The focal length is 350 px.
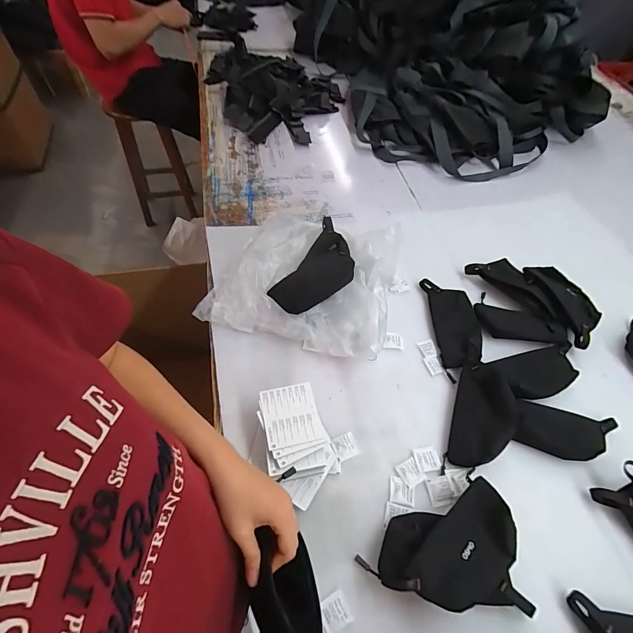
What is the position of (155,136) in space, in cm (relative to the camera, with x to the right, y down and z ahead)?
(-78.9, -88.4, 167.9)

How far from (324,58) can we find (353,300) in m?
1.447

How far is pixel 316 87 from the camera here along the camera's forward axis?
4.299 ft

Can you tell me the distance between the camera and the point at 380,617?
1.571ft

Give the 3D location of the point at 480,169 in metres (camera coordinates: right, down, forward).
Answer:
(0.557, -0.501, 1.188)

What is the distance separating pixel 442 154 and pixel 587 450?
95.0 cm

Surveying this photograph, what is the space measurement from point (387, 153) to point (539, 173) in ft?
1.681

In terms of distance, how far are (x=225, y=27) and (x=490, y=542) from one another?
218.2 centimetres

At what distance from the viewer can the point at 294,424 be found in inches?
22.62

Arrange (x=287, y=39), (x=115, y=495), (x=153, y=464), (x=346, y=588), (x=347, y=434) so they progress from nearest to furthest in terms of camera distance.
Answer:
(x=115, y=495), (x=153, y=464), (x=346, y=588), (x=347, y=434), (x=287, y=39)

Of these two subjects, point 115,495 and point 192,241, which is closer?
point 115,495

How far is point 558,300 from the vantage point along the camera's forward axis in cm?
79.1

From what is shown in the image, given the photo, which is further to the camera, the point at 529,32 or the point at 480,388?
the point at 529,32

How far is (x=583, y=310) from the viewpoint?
30.38 inches

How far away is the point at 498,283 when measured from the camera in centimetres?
83.3

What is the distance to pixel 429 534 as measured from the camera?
1.677ft

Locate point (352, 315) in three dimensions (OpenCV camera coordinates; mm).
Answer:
(74, -2, 715)

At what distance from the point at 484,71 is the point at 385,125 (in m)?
0.386

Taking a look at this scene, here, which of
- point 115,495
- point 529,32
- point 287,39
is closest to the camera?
point 115,495

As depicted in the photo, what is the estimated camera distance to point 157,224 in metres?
1.936

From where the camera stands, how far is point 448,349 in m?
0.726

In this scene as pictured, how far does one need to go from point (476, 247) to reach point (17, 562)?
1018mm

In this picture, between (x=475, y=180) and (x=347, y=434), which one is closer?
(x=347, y=434)
